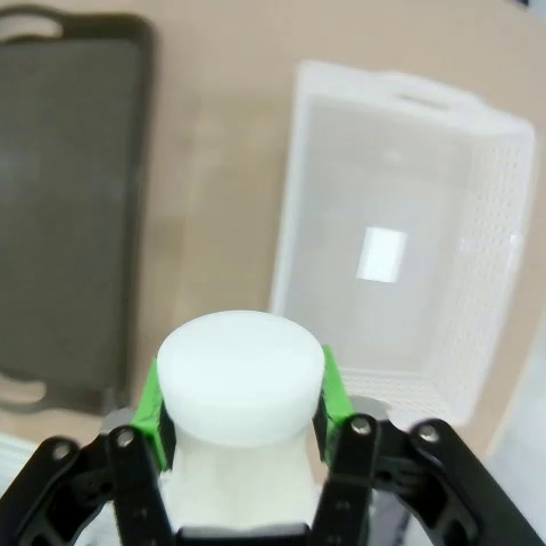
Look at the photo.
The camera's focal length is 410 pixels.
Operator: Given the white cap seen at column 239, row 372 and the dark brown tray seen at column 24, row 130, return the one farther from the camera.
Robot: dark brown tray
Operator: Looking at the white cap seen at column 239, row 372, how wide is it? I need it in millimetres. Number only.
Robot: 49
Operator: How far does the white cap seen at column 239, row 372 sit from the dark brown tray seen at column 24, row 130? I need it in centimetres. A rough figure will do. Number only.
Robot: 34
